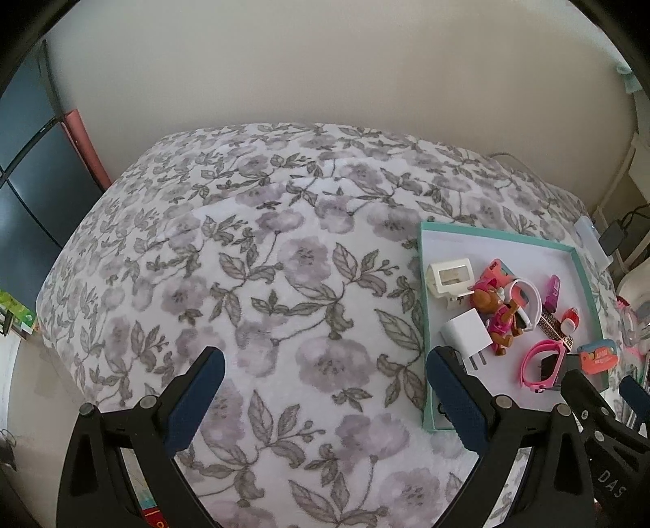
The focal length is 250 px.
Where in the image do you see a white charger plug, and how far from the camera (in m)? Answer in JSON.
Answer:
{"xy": [465, 334], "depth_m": 0.206}

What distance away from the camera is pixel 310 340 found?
0.815 feet

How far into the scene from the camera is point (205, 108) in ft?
1.806

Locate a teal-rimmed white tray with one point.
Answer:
(430,324)

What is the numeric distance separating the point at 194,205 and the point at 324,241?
251 millimetres

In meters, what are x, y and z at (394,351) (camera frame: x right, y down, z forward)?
(0.070, 0.071, 0.235)

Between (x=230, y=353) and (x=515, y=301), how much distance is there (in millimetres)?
297

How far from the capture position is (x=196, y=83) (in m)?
0.482

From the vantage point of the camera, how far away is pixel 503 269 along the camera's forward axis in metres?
0.246

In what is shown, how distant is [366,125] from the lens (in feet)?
1.608

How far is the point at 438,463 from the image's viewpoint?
0.555 ft

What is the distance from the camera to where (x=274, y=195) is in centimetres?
36.1

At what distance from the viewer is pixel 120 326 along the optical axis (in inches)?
10.51

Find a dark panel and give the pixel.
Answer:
(29, 171)

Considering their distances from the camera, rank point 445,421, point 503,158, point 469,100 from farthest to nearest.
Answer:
1. point 503,158
2. point 469,100
3. point 445,421

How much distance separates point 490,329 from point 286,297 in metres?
0.224

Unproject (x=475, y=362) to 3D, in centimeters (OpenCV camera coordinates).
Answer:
(15.4, 8.5, 21.0)

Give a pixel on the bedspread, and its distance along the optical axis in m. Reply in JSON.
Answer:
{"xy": [264, 284], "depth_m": 0.286}

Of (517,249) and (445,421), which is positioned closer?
(445,421)

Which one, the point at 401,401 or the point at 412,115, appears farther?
the point at 412,115

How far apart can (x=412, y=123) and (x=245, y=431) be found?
61.4 cm
